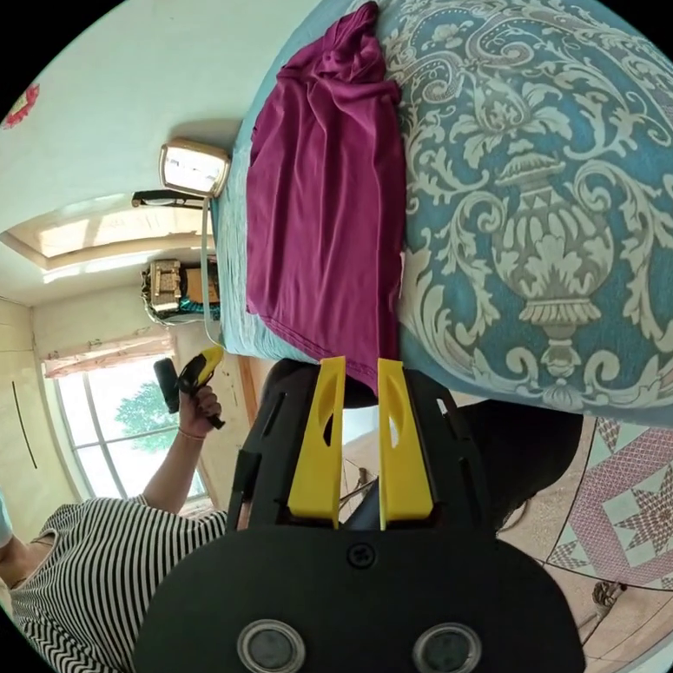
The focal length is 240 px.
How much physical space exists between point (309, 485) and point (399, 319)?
0.504 ft

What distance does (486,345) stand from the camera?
130 millimetres

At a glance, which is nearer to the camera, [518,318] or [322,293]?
[518,318]

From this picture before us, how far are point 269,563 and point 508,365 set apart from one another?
5.84 inches

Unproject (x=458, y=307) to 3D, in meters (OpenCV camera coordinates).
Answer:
(0.078, -0.020, 0.144)

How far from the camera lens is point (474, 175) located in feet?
0.405

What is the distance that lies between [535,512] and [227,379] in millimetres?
3385

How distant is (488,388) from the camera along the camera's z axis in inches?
5.57

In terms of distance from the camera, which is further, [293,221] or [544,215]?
[293,221]

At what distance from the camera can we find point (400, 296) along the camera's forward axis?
187 millimetres

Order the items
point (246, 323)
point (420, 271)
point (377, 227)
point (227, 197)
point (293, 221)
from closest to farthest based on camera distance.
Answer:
point (420, 271) < point (377, 227) < point (293, 221) < point (246, 323) < point (227, 197)

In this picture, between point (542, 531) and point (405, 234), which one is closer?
point (405, 234)

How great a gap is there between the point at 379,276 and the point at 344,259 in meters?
0.064

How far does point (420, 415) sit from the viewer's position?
0.263ft

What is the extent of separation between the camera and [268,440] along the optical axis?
7.5 cm

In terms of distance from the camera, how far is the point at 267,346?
51.5 centimetres

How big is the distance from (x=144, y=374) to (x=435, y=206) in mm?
3616

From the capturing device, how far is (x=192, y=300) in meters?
2.298

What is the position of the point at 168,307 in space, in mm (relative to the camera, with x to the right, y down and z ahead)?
(-1712, -332, 2182)

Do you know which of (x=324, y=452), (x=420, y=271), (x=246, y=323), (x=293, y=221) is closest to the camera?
(x=324, y=452)

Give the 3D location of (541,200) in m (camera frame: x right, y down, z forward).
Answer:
(0.108, -0.080, 0.092)

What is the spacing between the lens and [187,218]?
64.05 inches

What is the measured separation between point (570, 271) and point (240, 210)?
0.879 m
